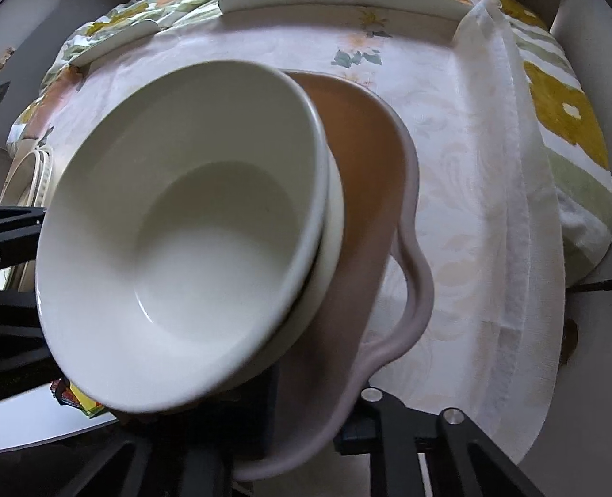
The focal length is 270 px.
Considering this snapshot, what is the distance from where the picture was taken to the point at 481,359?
103 millimetres

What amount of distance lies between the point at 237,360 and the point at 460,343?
0.114 metres

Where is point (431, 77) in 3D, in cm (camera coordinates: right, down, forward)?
(9.1, -12.6, 15.3)

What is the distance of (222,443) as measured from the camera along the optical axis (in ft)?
0.180

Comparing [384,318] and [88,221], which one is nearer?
[88,221]

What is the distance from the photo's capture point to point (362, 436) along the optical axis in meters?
0.062

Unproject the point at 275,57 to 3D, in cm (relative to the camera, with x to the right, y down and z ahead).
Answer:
(-2.3, -15.8, 18.1)

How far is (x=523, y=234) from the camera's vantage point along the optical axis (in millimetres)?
91

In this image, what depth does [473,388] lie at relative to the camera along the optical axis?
101 mm

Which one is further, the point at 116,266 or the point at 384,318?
the point at 384,318

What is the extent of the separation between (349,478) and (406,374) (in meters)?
0.064

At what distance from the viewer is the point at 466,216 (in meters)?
0.128

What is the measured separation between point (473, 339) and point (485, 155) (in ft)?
0.335

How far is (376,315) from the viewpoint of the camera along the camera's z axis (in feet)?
0.407

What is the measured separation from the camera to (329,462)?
106 mm

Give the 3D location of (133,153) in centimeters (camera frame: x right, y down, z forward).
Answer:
(-7.4, -4.4, 9.6)

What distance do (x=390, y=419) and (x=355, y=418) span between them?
0.037ft

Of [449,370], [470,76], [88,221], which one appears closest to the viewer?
[88,221]

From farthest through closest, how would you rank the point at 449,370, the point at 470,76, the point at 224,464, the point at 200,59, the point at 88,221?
the point at 200,59
the point at 470,76
the point at 449,370
the point at 88,221
the point at 224,464

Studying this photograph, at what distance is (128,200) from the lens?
102 millimetres

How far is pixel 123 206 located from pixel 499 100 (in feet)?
0.666

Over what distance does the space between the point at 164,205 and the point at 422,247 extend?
0.125 metres
